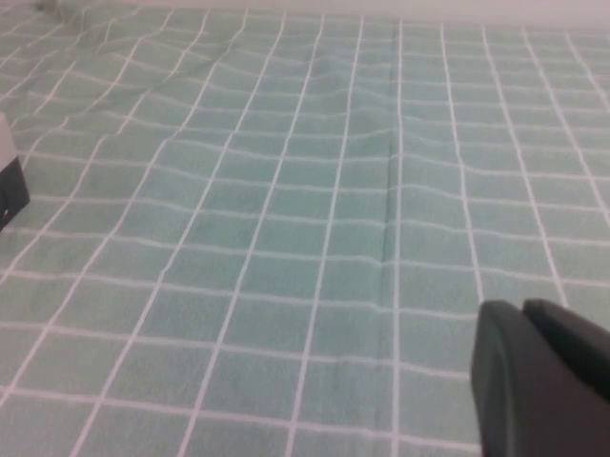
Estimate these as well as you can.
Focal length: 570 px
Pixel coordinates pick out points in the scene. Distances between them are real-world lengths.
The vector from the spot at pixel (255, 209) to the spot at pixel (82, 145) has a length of 16.5 cm.
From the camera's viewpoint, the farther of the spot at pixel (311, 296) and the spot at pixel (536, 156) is the spot at pixel (536, 156).
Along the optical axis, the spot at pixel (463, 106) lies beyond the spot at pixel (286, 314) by 20.3 cm.
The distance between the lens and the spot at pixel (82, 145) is 46.5 cm.
